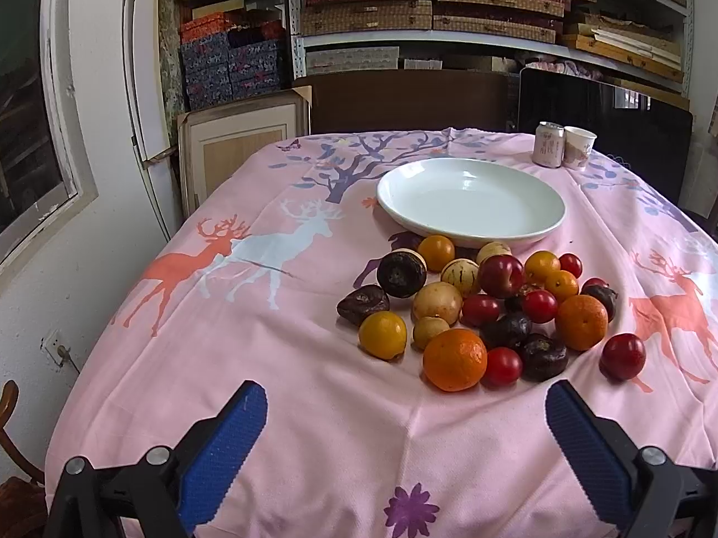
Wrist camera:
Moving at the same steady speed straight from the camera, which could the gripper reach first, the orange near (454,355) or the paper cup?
the orange
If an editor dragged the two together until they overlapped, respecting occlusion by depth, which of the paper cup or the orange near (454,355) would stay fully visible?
the orange
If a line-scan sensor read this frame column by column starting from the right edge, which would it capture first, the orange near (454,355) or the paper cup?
the paper cup
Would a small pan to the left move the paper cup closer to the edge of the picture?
yes
